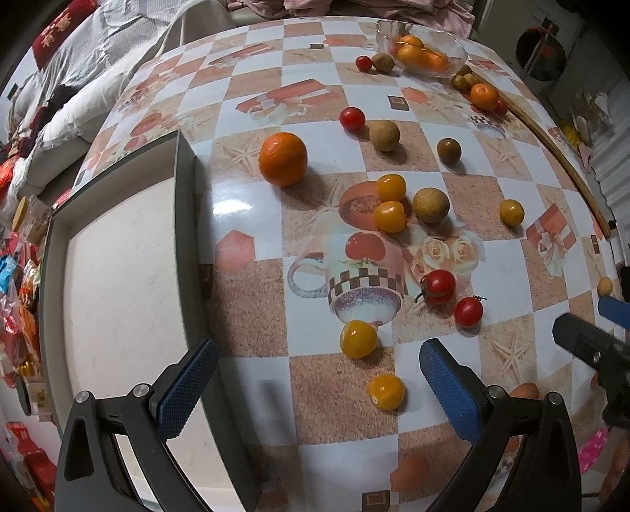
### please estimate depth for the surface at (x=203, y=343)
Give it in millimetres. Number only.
98

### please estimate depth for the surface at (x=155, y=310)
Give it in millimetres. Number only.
150

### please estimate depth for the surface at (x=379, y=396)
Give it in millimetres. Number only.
120

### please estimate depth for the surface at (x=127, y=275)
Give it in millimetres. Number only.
158

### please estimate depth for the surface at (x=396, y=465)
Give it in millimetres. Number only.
119

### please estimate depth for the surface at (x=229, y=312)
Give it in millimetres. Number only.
152

